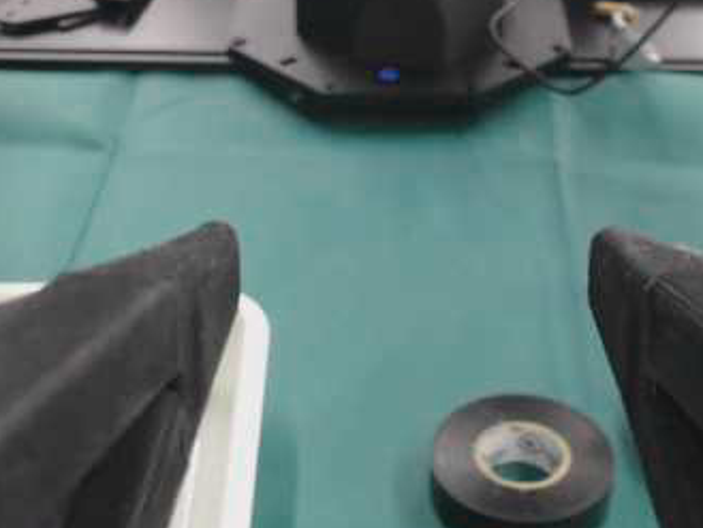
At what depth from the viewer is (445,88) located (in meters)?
0.752

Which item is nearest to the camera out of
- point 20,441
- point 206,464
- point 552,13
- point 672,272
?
point 20,441

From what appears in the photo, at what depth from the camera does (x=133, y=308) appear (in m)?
0.126

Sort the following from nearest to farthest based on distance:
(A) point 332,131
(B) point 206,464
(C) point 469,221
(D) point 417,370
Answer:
(B) point 206,464, (D) point 417,370, (C) point 469,221, (A) point 332,131

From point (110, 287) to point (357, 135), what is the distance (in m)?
0.625

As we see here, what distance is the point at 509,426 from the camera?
1.773 feet

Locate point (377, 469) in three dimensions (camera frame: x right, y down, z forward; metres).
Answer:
(0.010, 0.080, 0.537)

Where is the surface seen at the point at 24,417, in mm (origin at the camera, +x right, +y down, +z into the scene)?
(-24, 11, 101)

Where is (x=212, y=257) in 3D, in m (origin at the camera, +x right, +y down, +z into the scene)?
(-0.015, -0.001, 0.150)

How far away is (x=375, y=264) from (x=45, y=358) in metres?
0.541

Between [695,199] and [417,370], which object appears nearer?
[417,370]

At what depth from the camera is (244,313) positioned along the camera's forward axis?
21.62 inches

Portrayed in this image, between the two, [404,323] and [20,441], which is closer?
[20,441]

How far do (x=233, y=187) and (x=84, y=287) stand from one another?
0.577 metres

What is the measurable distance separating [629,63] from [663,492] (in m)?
0.711

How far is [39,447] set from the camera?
104mm

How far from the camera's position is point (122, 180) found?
2.327ft

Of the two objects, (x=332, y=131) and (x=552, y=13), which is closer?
(x=332, y=131)

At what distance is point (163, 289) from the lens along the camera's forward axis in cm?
13.4

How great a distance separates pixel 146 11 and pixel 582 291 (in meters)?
0.369

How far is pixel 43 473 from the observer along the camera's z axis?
0.105 metres

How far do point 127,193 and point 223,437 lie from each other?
0.731ft

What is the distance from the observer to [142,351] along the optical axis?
12.7cm
